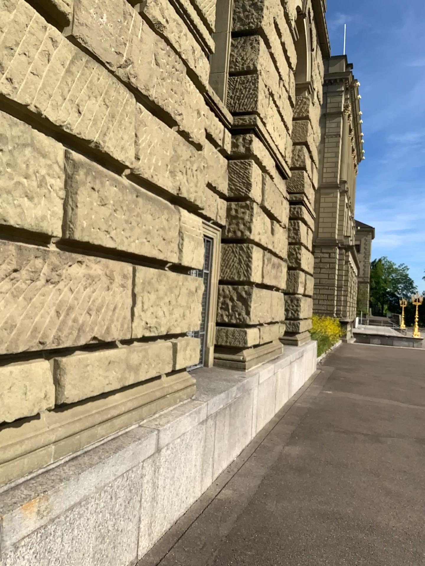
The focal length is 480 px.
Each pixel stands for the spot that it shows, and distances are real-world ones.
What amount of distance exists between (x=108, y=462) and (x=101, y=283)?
3.00 ft

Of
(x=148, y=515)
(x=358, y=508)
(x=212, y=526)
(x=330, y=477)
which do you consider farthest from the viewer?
(x=330, y=477)

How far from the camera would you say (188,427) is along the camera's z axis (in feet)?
11.3

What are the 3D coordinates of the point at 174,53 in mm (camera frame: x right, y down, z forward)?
(-266, -1618, 3438)

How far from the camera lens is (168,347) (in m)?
3.43

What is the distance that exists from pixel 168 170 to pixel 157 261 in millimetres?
666

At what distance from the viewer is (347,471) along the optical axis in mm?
4402

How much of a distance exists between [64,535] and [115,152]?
192 cm

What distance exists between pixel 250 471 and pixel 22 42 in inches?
147

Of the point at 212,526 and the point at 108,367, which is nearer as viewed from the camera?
the point at 108,367

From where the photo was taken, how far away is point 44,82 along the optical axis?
2064 mm

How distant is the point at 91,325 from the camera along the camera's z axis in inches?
94.6

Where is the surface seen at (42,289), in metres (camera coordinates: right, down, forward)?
(-0.73, 0.06, 2.04)

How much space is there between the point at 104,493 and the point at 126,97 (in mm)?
2150

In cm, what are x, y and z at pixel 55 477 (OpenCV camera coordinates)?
(-67, 86, 205)

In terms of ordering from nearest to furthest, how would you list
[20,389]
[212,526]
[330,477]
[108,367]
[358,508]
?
[20,389]
[108,367]
[212,526]
[358,508]
[330,477]

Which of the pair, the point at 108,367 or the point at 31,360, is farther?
the point at 108,367

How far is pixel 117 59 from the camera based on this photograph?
8.82 ft

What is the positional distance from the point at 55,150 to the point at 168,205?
1.30 meters

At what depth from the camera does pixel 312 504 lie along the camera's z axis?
3713 mm

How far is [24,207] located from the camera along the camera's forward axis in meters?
1.94

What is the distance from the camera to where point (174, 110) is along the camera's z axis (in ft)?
11.3
